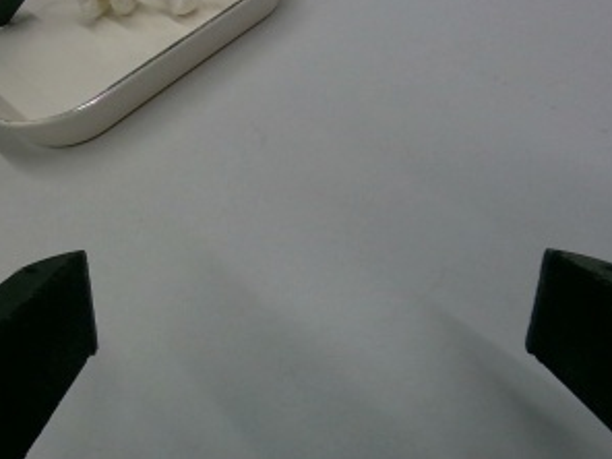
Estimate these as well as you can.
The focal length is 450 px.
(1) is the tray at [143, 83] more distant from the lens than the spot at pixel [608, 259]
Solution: Yep
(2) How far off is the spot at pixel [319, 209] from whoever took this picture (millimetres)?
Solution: 143 mm
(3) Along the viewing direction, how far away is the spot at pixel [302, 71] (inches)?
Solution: 7.2 in
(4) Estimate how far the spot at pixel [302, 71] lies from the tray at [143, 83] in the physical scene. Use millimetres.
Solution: 63 mm
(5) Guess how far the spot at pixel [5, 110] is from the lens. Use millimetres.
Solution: 177 mm
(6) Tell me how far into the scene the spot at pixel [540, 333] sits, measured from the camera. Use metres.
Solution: 0.090 m
